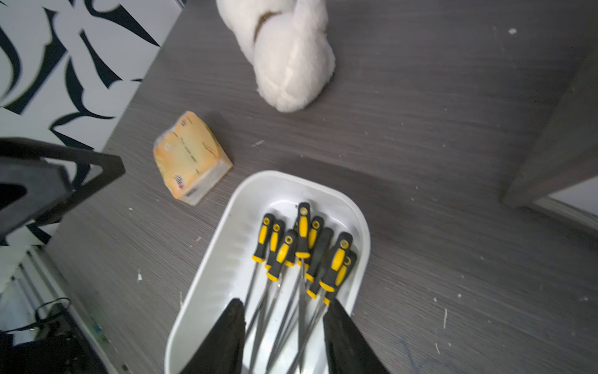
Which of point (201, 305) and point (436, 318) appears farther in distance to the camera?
point (201, 305)

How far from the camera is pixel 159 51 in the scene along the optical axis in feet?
1.880

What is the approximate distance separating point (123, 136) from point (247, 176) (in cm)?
39.7

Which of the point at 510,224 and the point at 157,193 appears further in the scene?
the point at 157,193

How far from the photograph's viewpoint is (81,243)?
449mm

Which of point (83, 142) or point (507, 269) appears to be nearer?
point (507, 269)

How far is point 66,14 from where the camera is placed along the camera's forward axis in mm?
457

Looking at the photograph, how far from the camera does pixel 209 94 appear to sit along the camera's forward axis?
1.414 ft

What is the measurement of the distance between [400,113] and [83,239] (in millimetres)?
645

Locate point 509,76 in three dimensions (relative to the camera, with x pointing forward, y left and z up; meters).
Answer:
(0.239, -0.254, 0.120)

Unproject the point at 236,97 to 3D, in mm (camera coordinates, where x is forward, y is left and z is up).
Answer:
(397, 97, 161)

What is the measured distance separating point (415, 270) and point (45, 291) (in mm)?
680

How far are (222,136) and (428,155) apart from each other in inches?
12.59

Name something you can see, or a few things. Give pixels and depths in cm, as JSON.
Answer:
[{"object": "yellow tissue pack", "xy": [191, 158], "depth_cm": 33.2}]

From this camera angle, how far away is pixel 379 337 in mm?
214

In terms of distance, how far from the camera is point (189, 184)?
12.55 inches

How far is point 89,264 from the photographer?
42.0 centimetres

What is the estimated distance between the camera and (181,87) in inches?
18.88
